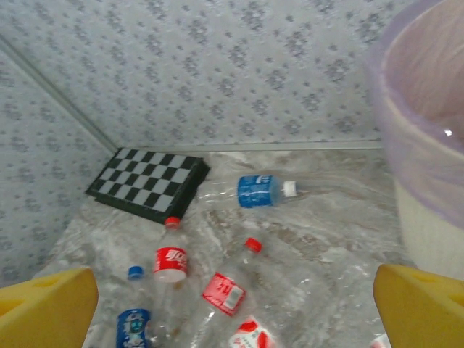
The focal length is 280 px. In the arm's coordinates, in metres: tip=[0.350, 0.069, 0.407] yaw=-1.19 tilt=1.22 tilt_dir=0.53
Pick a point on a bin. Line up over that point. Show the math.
Bin: pixel (415, 64)
Where the gripper would land: below the picture
Error right in the picture ~ 0.166 m
Error up in the picture ~ 0.259 m
Picture right, in the arm's axes = (cos(yaw), sin(yaw)) = (cos(-1.19), sin(-1.19)) = (0.372, -0.928)
Picture up, in the arm's axes = (-sin(yaw), cos(yaw)) = (0.928, 0.372)
Move = error right * picture right + error up * picture up = 0.166 * (0.372, -0.928) + 0.259 * (0.928, 0.372) = (0.302, -0.058) m
New position = tip + move = (0.350, 0.069) + (0.302, -0.058) = (0.652, 0.011) m
Distance to move = sqrt(0.302**2 + (-0.058)**2) = 0.308 m
Lined up to begin with (within 0.02 m)? 0.308 >= 0.02, so no
